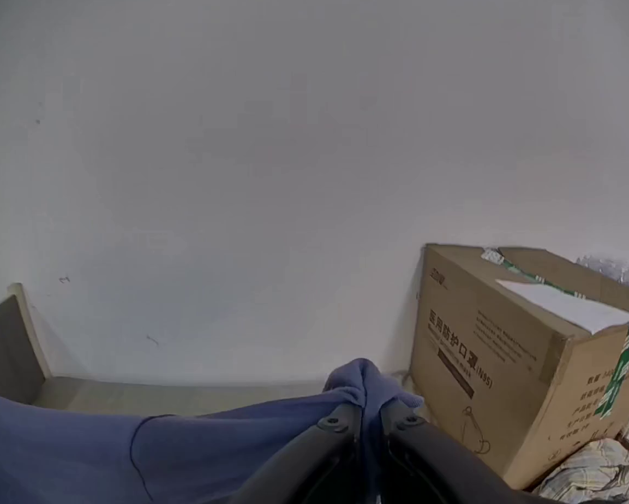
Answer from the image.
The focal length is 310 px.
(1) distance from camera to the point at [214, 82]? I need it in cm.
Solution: 77.3 cm from the camera.
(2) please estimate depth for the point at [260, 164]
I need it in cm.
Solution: Roughly 85.3 cm.
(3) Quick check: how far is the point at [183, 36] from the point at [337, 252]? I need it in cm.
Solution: About 80.9 cm apart.
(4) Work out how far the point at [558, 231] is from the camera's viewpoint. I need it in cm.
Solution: Close to 93.8 cm.
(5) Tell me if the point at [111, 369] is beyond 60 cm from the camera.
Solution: Yes
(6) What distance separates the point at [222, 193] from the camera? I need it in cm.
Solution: Roughly 86.3 cm.
